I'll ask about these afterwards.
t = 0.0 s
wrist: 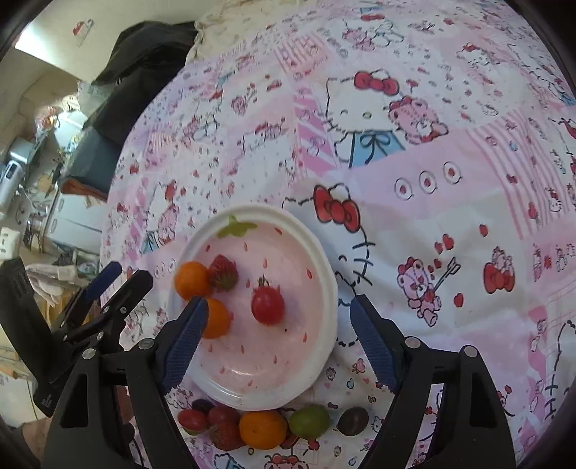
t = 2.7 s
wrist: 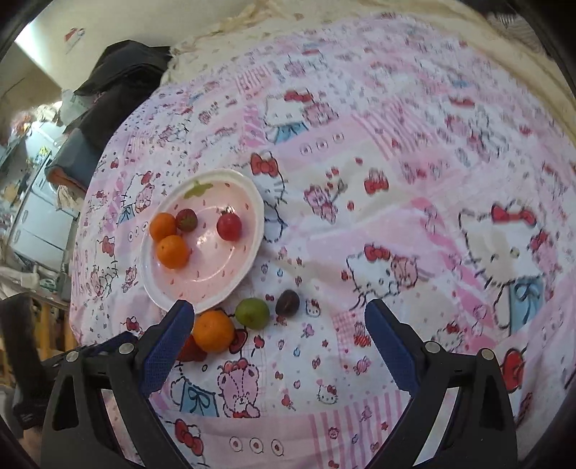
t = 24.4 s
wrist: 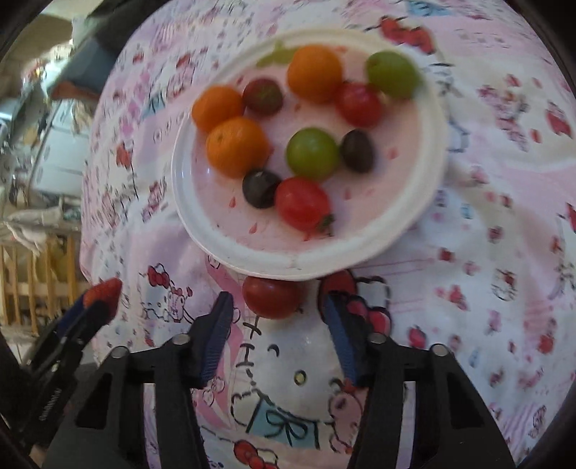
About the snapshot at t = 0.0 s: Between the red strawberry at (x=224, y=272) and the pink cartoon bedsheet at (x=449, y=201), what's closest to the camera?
The pink cartoon bedsheet is in front.

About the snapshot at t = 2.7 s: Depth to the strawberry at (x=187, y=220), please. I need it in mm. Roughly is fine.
The camera is 279 mm from the strawberry at (x=187, y=220).

